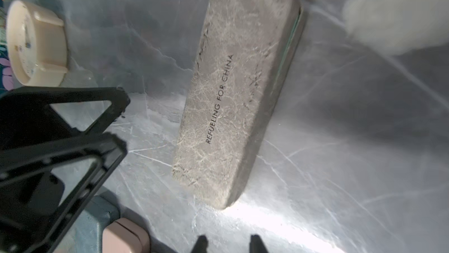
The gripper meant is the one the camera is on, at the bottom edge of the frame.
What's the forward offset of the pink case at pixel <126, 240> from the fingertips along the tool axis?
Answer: 10.4 cm
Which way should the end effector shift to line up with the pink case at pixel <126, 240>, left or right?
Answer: left
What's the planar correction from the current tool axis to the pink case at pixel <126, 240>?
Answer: 12.7 cm left, then 13.6 cm down
